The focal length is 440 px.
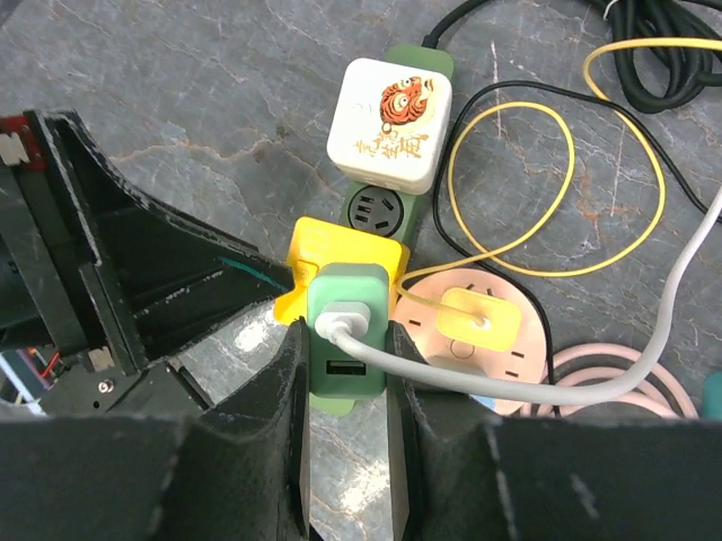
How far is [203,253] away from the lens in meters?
0.19

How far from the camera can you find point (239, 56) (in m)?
0.34

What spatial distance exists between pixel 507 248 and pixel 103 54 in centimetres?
36.1

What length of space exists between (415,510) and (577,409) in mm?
258

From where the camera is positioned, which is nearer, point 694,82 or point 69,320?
point 69,320

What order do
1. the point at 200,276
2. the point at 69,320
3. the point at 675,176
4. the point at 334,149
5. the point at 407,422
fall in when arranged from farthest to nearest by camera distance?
1. the point at 675,176
2. the point at 334,149
3. the point at 200,276
4. the point at 69,320
5. the point at 407,422

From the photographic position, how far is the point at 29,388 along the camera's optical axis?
1.246 feet

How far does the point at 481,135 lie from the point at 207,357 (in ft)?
0.87

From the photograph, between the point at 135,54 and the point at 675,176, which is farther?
the point at 135,54

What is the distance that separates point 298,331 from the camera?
0.434 feet

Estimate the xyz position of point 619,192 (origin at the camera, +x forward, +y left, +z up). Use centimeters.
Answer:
(28.6, -17.1, 5.2)

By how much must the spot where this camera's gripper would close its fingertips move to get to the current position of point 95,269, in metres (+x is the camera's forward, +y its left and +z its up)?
(0.007, 0.092, 0.021)

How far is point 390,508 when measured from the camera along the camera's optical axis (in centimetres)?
31.8

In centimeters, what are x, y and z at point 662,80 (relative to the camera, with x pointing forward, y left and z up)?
(28.0, -19.5, 12.3)

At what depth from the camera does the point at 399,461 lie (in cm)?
10.3

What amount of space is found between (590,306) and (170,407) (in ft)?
1.05

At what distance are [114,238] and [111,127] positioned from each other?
0.822 ft

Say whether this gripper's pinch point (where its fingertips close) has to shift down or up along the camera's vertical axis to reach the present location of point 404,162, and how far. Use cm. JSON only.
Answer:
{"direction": "up", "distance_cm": 7.6}

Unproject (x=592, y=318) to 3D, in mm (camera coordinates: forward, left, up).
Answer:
(290, -155, -31)

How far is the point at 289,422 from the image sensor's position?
0.08 m

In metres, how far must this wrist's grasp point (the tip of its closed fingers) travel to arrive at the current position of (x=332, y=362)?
0.02

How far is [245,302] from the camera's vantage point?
211mm

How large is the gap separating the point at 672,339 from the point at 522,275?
101mm

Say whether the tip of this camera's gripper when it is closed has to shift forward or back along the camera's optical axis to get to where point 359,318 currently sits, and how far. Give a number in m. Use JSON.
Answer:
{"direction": "back", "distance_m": 0.020}

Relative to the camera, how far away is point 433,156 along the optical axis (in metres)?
0.23

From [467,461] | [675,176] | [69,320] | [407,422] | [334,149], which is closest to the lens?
[467,461]
